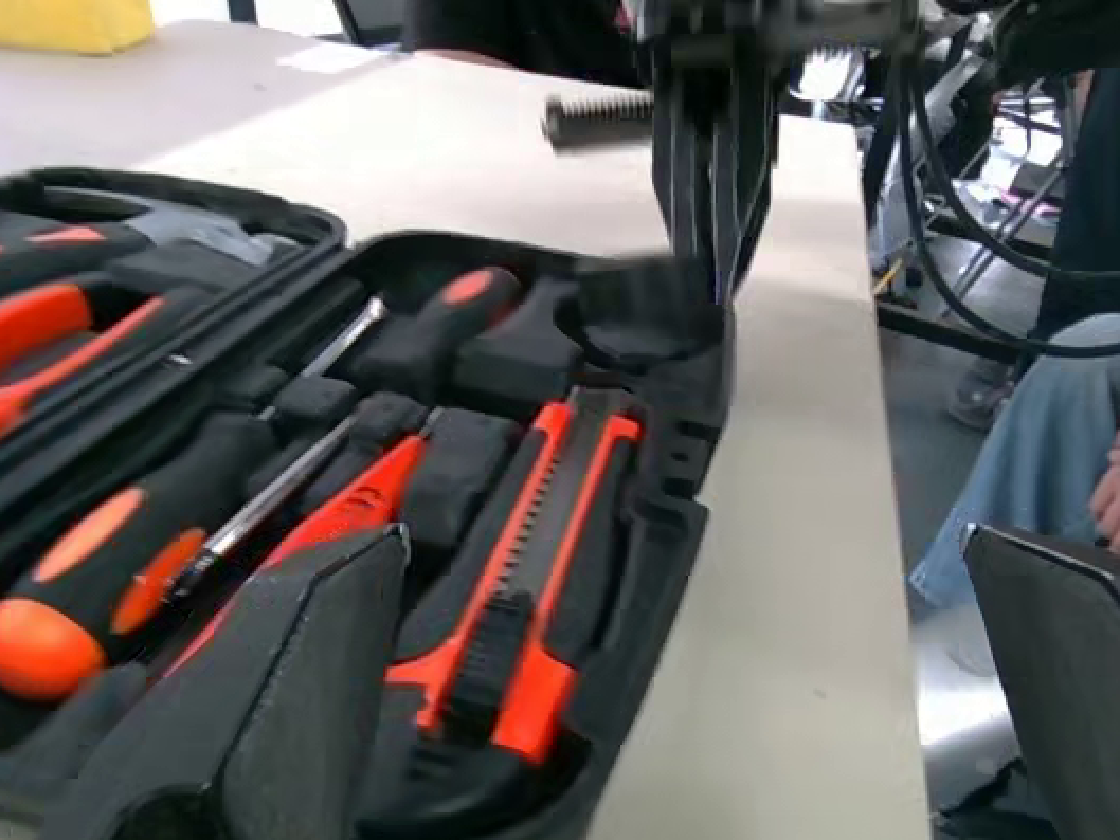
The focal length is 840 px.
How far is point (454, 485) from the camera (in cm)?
20.2
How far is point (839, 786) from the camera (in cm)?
16.9
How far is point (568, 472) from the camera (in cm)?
21.5
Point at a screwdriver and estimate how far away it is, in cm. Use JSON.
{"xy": [73, 614], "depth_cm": 15.7}
